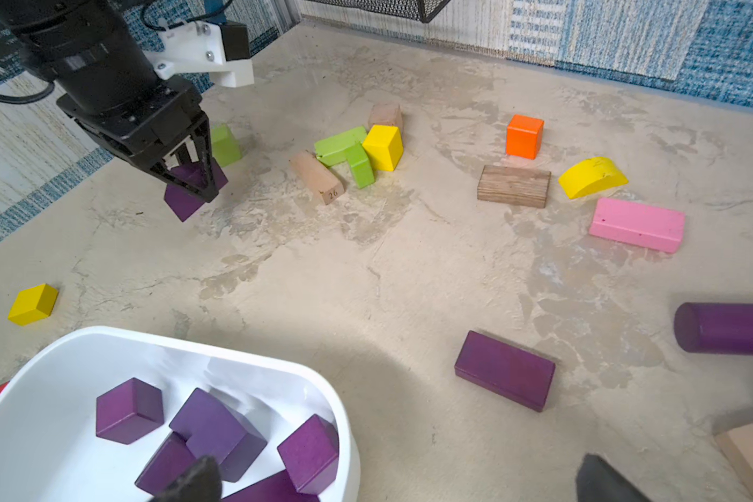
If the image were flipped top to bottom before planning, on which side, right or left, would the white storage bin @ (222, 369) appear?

left

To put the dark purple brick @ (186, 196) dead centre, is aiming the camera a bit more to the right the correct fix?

no

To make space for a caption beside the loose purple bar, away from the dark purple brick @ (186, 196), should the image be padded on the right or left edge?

right

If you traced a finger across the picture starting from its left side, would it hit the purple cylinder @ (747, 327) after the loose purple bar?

yes

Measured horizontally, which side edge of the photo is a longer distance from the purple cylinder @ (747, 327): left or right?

left

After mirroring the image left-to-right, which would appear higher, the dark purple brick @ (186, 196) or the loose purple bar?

the dark purple brick

